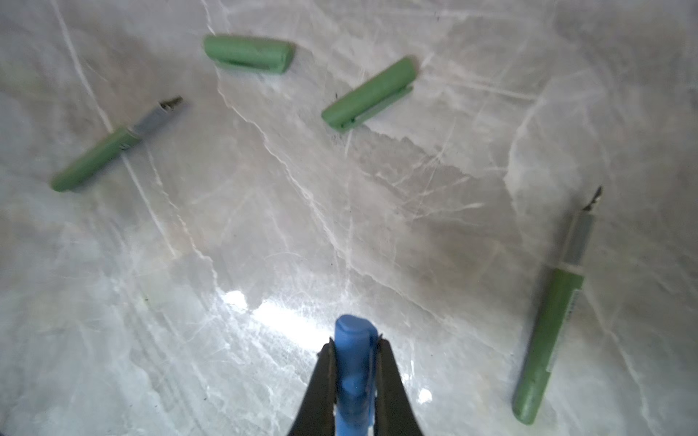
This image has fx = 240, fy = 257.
Where along the depth axis is the short stubby plastic blue cap @ (355, 358), counting from the camera? Round it. Answer in a sentence.
Answer:
The short stubby plastic blue cap @ (355, 358) has a depth from the camera of 8 cm.
Please tell me the depth of pixel (412, 341) as seen from the camera. Round it. Tell me briefly.
Answer:
The camera is separated from pixel (412, 341) by 15 cm.
Report the depth value at pixel (603, 87). Round it. Tell me briefly.
Answer:
The depth of pixel (603, 87) is 13 cm.
What's the length of the vector from pixel (501, 67) to the short stubby plastic blue cap @ (355, 358)? Round it. Answer in a sentence.
Answer:
The straight-line distance between pixel (501, 67) and the short stubby plastic blue cap @ (355, 358) is 16 cm.
Estimate the distance between the camera and pixel (194, 305). Round it. Tell me briefly.
Answer:
Pixel (194, 305) has a depth from the camera of 17 cm.
Along the viewing direction, how far away is pixel (577, 44)? Round it. Answer in a sentence.
Answer:
From the look of it, pixel (577, 44) is 13 cm from the camera.
how far between pixel (594, 392) and pixel (412, 341)
Round it. Tell me briefly.
Answer:
The distance separating pixel (594, 392) and pixel (412, 341) is roughly 10 cm.
Quick one: depth of pixel (501, 67)? Round it. Tell me briefly.
Answer:
Pixel (501, 67) lies at roughly 14 cm from the camera.
